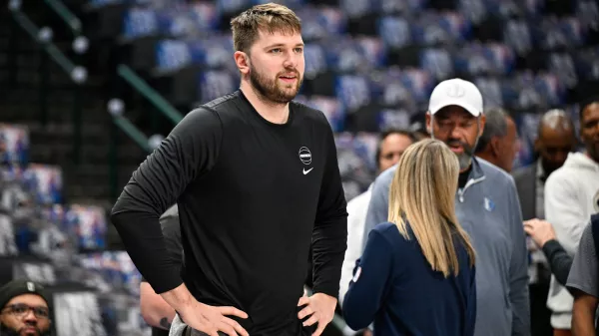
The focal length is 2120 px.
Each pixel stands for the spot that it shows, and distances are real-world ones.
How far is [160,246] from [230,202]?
26cm

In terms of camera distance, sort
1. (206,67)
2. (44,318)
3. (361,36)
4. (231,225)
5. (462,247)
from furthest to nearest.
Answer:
(361,36) > (206,67) > (44,318) > (462,247) > (231,225)

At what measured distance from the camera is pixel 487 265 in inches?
281

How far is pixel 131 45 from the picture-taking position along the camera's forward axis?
1734 cm

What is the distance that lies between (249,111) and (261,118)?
35mm

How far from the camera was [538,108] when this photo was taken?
72.5 feet

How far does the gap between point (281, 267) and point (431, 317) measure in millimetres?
1162

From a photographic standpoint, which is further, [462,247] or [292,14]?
[462,247]

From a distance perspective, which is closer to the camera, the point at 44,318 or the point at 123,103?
the point at 44,318

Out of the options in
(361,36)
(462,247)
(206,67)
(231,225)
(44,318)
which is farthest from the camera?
(361,36)

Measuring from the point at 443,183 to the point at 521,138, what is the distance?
47.4 feet

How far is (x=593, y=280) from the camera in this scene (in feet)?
21.7

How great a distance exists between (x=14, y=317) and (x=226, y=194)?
403cm

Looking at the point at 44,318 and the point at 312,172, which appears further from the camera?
the point at 44,318

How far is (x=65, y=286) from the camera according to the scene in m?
11.9

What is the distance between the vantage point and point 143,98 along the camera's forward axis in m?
17.7

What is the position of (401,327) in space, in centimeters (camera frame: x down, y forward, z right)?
(48, 636, 31)

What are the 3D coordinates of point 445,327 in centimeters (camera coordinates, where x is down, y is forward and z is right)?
(48, 632, 44)

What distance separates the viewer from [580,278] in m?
6.66

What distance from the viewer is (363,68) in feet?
67.5

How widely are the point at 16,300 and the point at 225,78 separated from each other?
26.6 ft

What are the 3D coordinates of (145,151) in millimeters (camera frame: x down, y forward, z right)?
(-133, 16562, -1205)

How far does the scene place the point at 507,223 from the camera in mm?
7410
